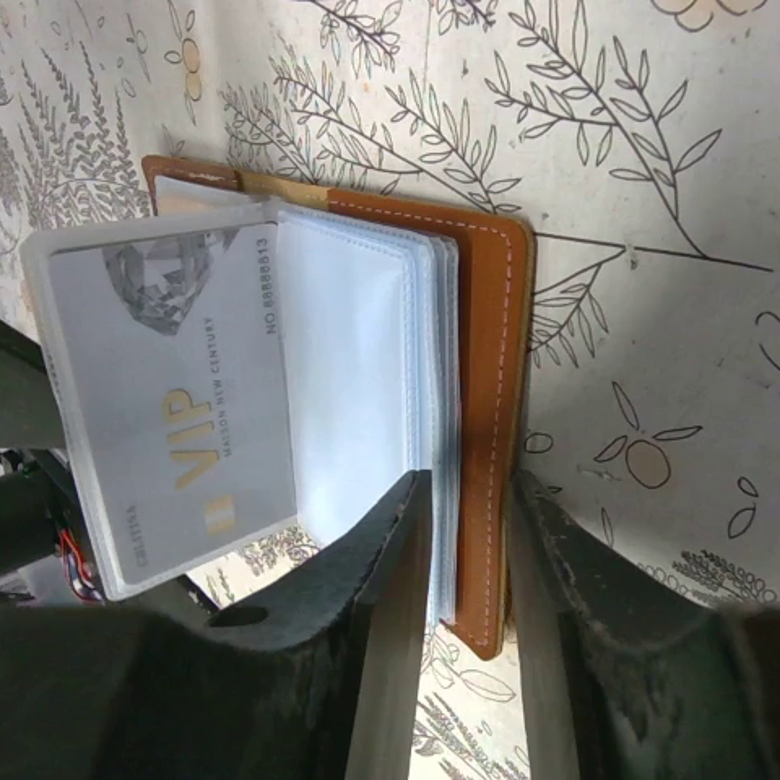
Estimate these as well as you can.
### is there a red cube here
no

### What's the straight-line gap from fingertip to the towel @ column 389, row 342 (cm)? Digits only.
towel not visible

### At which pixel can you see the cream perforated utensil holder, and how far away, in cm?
cream perforated utensil holder not visible

